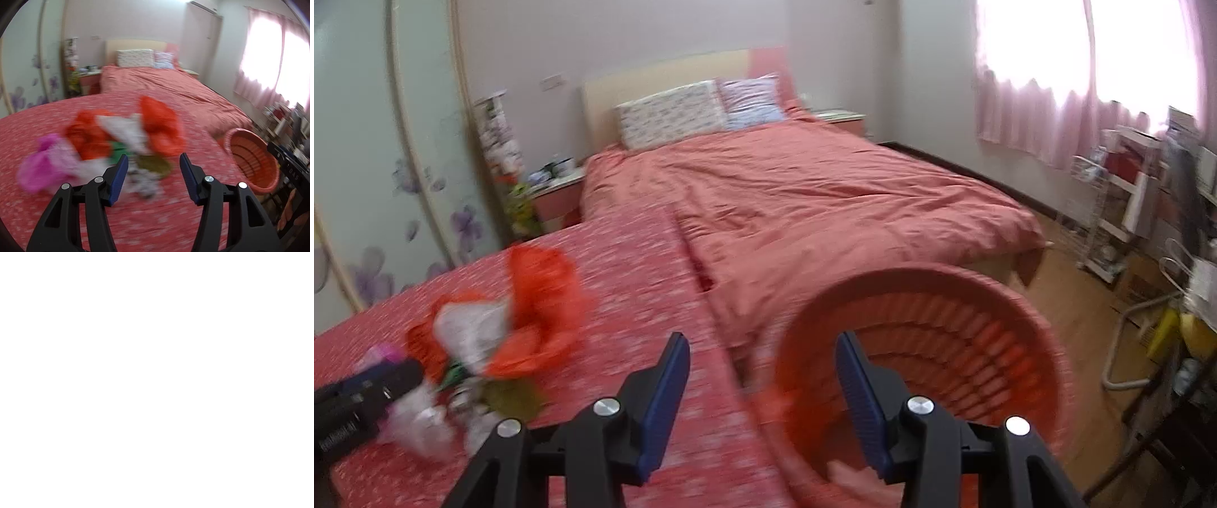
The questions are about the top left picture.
Input: Which of the two, the spot at pixel (77, 116) or the basket at (254, 162), is further from the camera? Reply in plain English.
Output: Looks like the basket at (254, 162).
Input: Does the spot at pixel (184, 197) lie beyond 340 mm of the camera?
Output: no
Input: Is the spot at pixel (74, 162) at a shallower depth than the spot at pixel (178, 32)?
Output: yes
Input: Estimate how far from the lens the spot at pixel (186, 128) is. I need it in millimeters. Reply in plain English.
Output: 338 mm from the camera.
Input: Please tell me the depth of the spot at pixel (83, 140) as seen from the camera. I need it in millimeters. Reply in plain English.
Output: About 210 mm from the camera.
Input: At what distance from the camera does the spot at pixel (160, 188) appear, in millimeters? Reply in plain English.
Output: Depth: 191 mm.
